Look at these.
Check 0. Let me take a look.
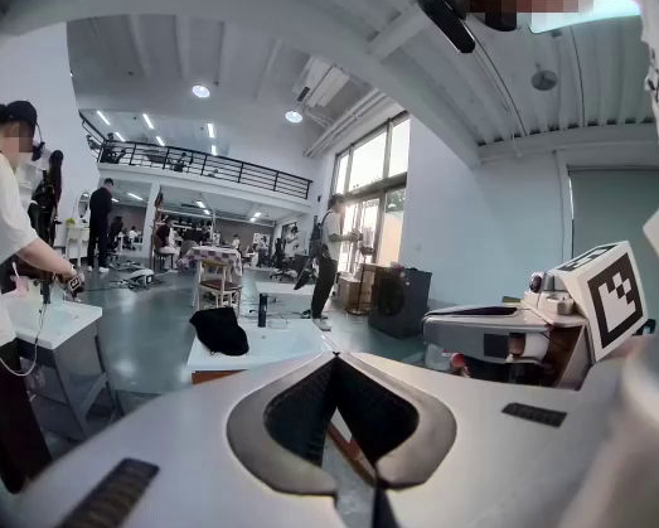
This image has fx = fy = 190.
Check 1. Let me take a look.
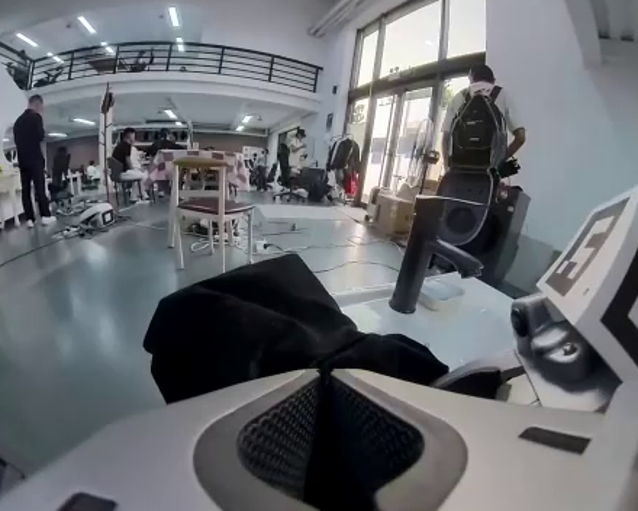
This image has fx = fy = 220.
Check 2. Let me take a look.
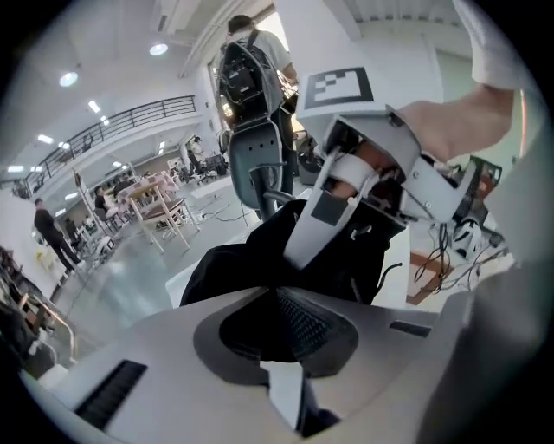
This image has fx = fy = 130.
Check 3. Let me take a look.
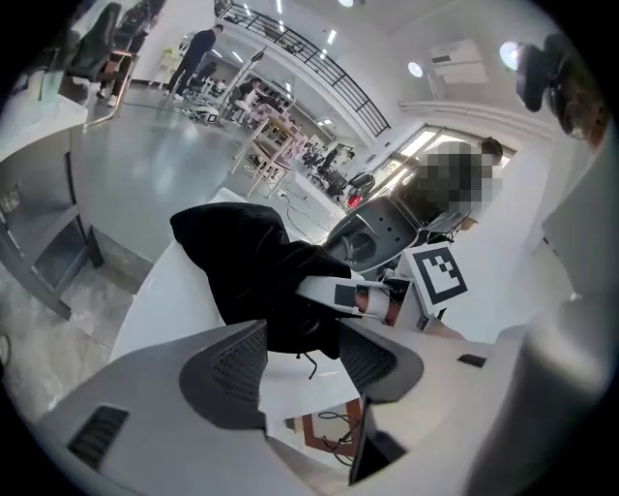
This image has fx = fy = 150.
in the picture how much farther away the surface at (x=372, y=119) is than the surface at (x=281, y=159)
Looks like 8.8 feet.
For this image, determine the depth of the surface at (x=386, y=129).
About 13.8 feet.
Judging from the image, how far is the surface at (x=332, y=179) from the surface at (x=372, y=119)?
I get 9.7 feet.
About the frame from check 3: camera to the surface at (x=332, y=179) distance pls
13.9 feet or so.
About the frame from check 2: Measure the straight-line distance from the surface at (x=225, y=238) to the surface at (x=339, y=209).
Around 4.0 feet, point to point.
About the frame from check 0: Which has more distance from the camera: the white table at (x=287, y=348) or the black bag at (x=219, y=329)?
The white table.
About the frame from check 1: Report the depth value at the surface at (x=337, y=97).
About 14.4 feet.
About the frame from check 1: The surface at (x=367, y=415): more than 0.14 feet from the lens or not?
yes
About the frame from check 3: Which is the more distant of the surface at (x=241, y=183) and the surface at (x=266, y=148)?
The surface at (x=241, y=183) is farther.
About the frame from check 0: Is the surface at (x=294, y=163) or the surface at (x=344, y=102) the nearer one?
The surface at (x=344, y=102) is closer.
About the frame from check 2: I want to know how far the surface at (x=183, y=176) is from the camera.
Estimated at 13.0 feet.
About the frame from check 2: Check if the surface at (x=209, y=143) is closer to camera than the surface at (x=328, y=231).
no
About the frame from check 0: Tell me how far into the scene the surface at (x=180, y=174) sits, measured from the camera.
Depth: 14.8 feet.
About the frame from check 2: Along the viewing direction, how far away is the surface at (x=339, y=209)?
Approximately 0.3 feet.
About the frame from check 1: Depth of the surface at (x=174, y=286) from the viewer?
That's 3.7 feet.
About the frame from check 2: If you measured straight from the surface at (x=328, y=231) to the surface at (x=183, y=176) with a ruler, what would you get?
The distance is about 17.5 feet.
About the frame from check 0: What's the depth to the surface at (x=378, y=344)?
Around 6.5 feet.
